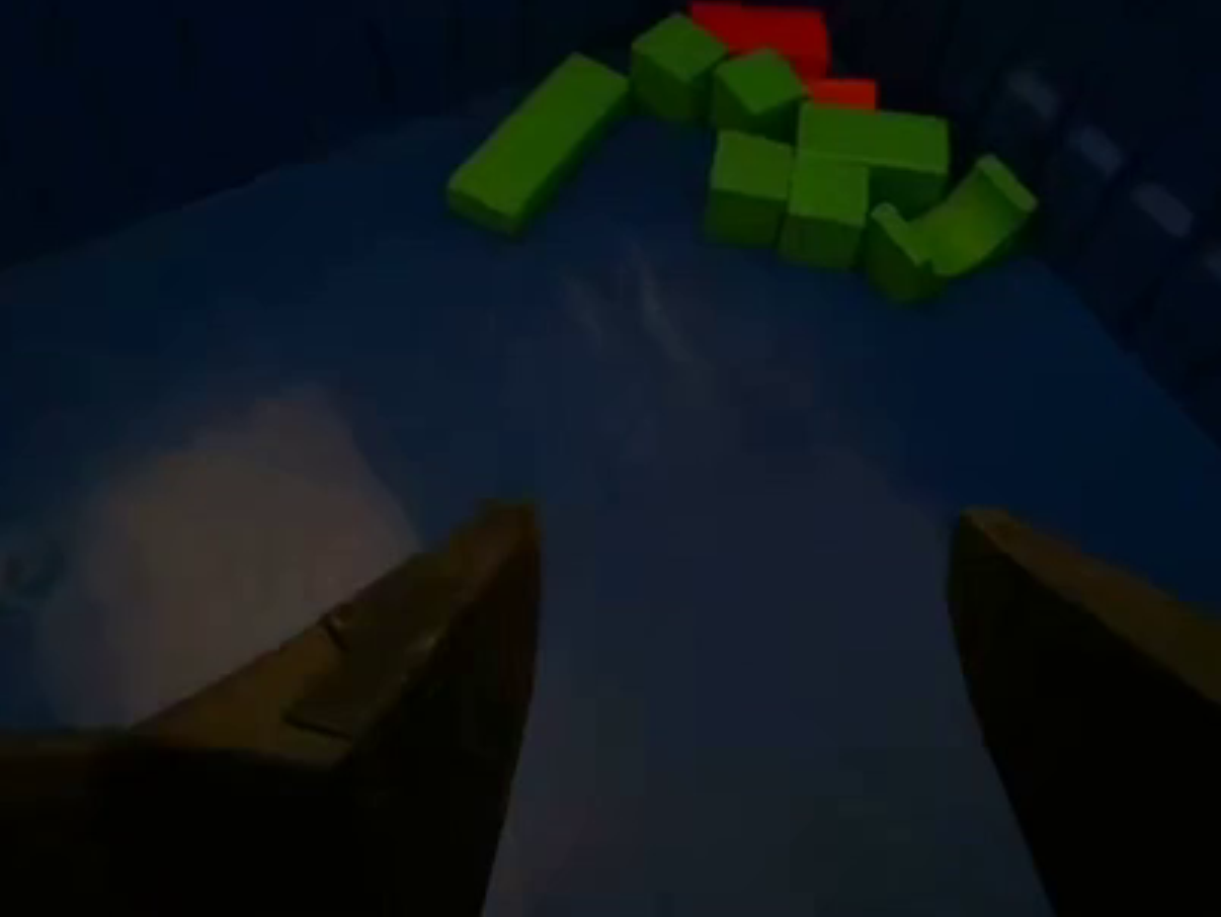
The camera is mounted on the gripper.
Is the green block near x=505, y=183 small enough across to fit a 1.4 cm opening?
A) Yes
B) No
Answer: B
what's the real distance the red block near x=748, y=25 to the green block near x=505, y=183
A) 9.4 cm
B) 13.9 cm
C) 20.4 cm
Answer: B
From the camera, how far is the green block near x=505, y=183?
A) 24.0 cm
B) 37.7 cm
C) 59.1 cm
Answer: B
